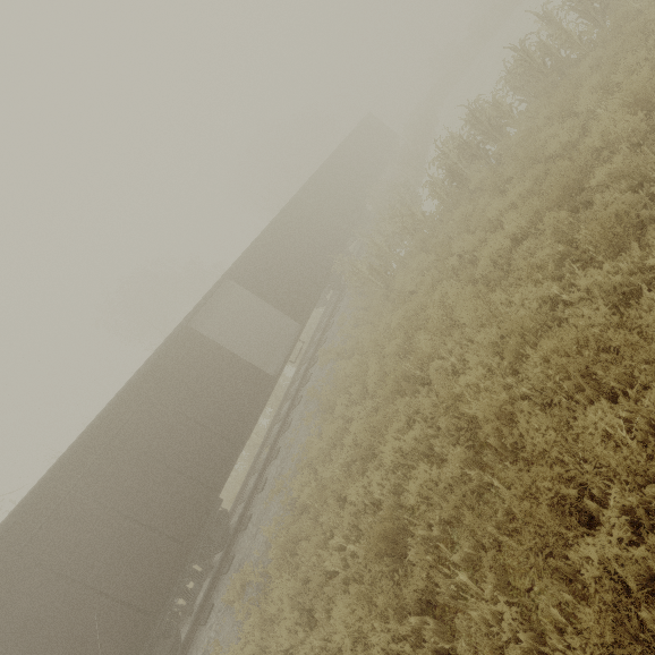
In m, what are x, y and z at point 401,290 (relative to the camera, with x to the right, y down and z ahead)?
(2.25, -1.13, 10.88)

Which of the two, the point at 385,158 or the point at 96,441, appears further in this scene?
the point at 385,158

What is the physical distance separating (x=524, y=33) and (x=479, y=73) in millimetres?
6166

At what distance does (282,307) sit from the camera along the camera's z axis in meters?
14.4

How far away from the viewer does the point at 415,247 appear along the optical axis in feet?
40.5

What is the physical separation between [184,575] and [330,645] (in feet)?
17.9

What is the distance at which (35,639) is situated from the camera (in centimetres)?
700

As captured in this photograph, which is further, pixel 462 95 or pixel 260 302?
pixel 462 95

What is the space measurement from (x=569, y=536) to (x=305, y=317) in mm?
12260

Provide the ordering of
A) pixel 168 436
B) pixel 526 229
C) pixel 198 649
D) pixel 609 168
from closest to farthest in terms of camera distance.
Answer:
1. pixel 609 168
2. pixel 526 229
3. pixel 198 649
4. pixel 168 436

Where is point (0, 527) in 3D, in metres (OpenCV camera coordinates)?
(-6.47, 3.94, 7.49)

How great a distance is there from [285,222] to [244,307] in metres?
4.58

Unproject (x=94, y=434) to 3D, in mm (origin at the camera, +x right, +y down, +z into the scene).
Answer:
(-5690, 2600, 9124)

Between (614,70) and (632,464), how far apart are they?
726cm

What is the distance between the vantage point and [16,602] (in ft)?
23.4

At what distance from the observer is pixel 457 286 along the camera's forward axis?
26.3 feet

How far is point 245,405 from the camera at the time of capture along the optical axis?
37.5 feet

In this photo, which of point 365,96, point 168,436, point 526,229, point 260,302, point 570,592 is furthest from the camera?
point 365,96

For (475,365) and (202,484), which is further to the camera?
(202,484)

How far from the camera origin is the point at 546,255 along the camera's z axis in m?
5.65

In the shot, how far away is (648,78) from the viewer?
222 inches

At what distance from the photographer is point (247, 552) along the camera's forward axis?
928 cm

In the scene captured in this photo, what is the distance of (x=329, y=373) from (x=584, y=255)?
8.86 metres
